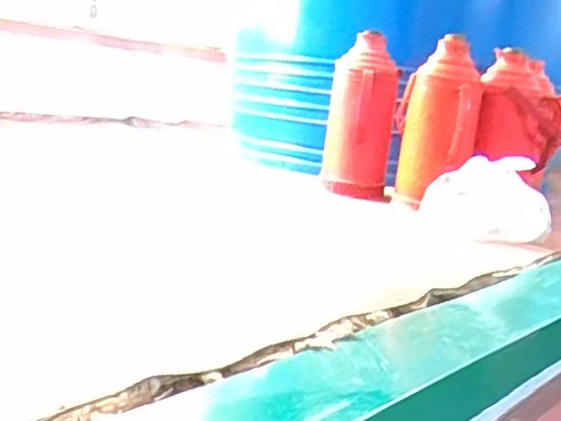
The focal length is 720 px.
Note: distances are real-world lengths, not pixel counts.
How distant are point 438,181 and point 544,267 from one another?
33.1 centimetres

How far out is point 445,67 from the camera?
4.883ft

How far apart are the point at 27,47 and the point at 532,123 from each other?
6.098 ft

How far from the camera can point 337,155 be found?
171.4cm

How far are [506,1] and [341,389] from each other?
70.05 inches

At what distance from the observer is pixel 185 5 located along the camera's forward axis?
254.2 cm

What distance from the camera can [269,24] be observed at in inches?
97.16

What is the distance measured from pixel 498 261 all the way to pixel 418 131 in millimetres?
398

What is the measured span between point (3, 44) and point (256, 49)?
89.8 cm

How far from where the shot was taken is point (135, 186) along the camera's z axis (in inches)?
68.33

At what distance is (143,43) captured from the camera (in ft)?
8.719

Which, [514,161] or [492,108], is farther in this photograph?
[492,108]

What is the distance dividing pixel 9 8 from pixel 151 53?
0.496 meters

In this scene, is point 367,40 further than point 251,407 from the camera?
Yes

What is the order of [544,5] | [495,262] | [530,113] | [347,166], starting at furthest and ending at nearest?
[544,5] → [347,166] → [530,113] → [495,262]

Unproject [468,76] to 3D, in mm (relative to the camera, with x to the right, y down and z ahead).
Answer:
(390, -278, 1463)

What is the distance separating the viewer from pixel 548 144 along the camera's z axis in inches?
62.83

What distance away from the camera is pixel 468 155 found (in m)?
1.461

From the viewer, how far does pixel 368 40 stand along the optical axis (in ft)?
5.565

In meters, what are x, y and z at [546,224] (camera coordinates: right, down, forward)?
(0.482, 0.025, 1.275)

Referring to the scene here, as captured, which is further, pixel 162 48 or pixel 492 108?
pixel 162 48

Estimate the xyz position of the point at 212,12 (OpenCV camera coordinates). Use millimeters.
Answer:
(-239, -693, 2523)

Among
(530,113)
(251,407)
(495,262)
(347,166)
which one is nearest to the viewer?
(251,407)
